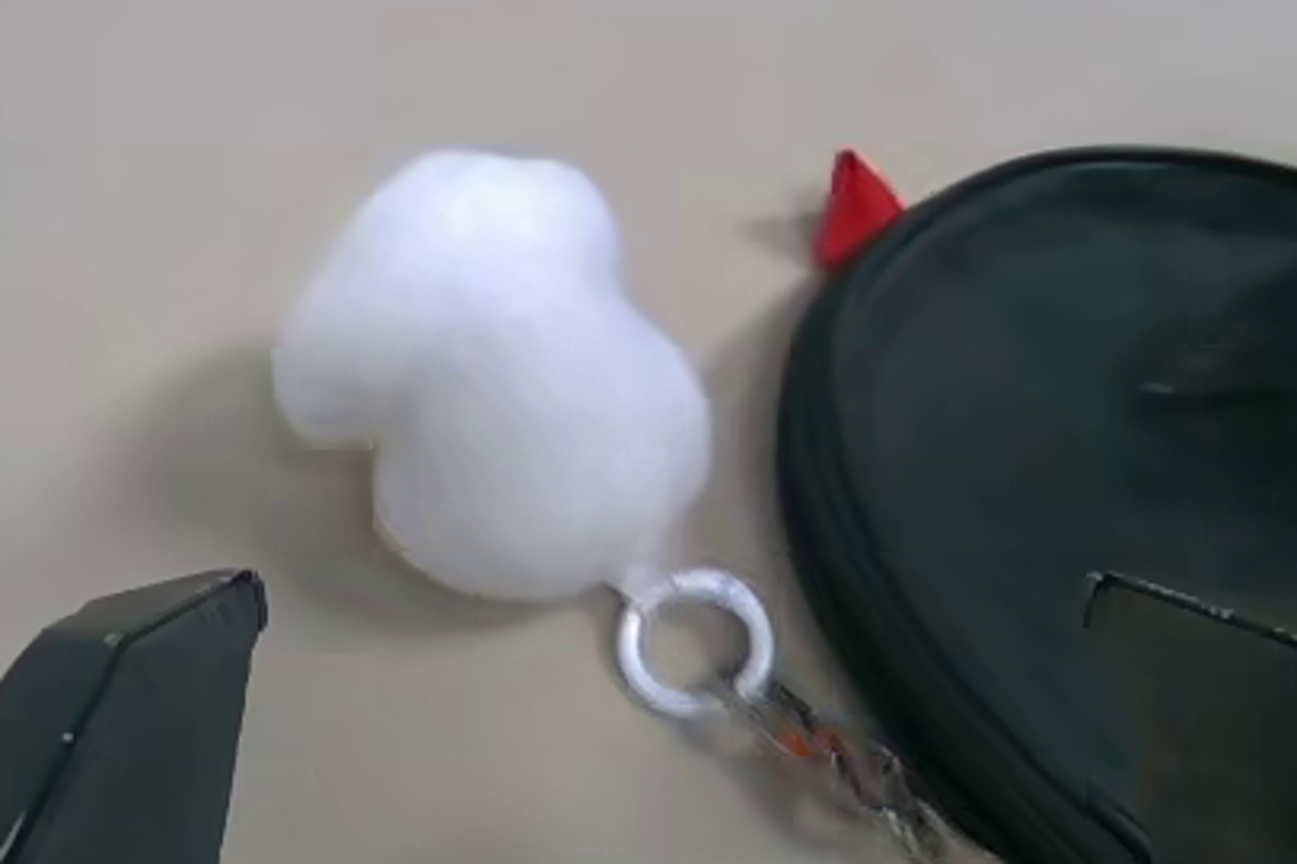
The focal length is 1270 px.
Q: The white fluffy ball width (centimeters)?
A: 4.4 cm
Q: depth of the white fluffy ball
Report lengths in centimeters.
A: 15.9 cm
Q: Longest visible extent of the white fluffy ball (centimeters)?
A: 6.2 cm
